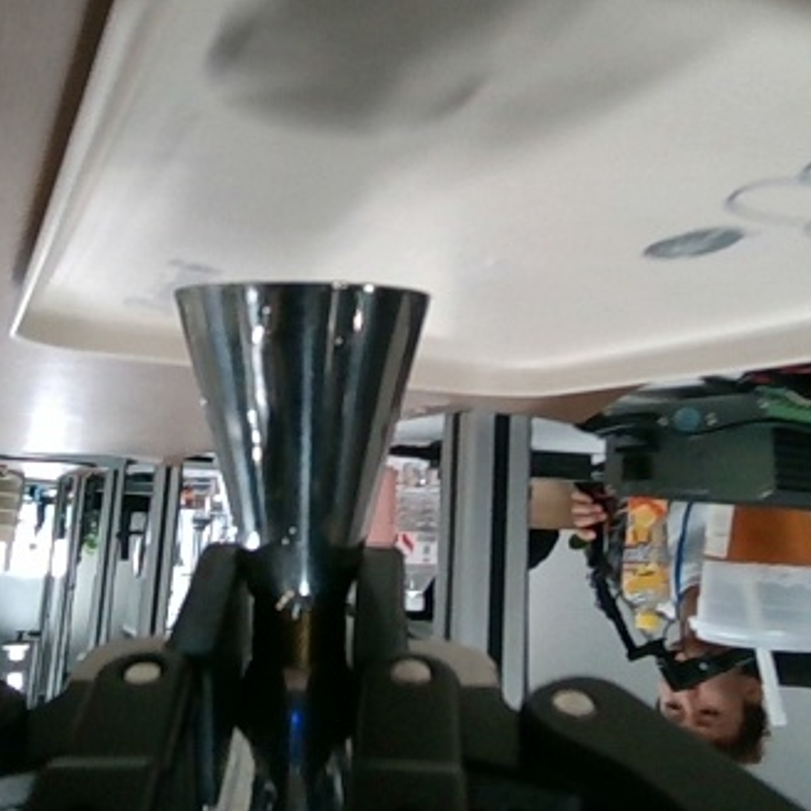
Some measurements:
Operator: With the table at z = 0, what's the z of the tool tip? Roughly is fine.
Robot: 88 mm
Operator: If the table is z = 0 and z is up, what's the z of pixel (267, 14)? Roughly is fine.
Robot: 0 mm
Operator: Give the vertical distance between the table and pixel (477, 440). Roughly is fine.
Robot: 23 mm
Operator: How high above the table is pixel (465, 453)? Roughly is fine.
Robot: 30 mm
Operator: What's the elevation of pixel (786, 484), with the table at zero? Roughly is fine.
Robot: 39 mm
